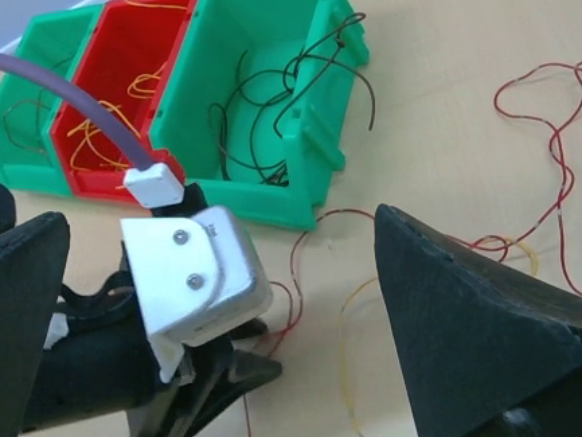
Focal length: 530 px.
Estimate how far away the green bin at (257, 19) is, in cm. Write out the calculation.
Actual span ≈ 13.2 cm
Edge pixels: (171, 76), (348, 96)
Span in pixels = √((348 − 171)² + (96 − 76)²) = 178 px
Depth = focal length × actual span ÷ span in pixels = 530 × 13.2 ÷ 178 = 39.3 cm
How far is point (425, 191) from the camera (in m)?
0.34
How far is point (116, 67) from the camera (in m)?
0.50
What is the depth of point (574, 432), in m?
0.06
